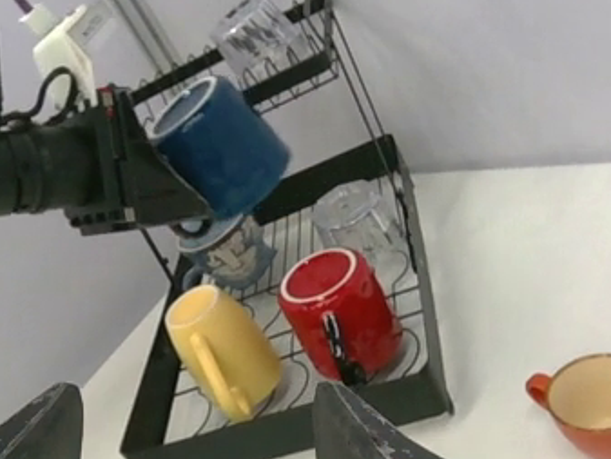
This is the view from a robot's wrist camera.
distance from camera to point (28, 374) ... 34.0 inches.
point (472, 439) observed depth ... 21.5 inches.
point (261, 312) depth (from camera) ... 30.6 inches.
camera depth of point (69, 456) ... 5.0 inches.
range to point (298, 155) ... 39.8 inches.
closer to camera (point (156, 322) vs point (519, 225)) ... Point (519, 225).
